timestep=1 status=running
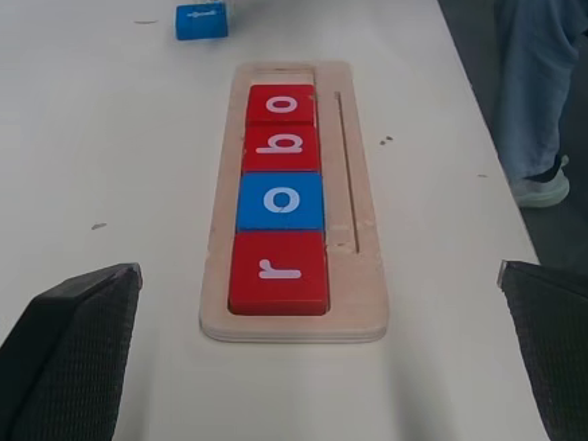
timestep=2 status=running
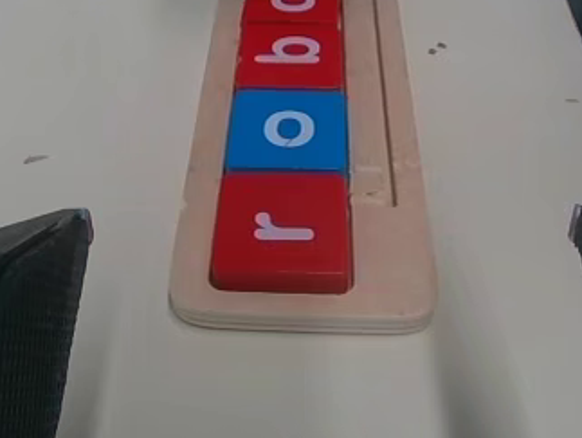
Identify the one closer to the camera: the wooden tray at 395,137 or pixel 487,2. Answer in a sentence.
The wooden tray at 395,137 is closest.
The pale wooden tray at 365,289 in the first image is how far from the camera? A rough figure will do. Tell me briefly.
Estimated at 7 inches.
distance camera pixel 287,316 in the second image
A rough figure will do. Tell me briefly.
6 inches, roughly.
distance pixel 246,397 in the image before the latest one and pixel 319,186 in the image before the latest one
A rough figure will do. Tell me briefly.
3 inches or so.
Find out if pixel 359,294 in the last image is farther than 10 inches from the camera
nope
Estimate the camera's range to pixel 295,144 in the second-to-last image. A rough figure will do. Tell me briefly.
About 9 inches.
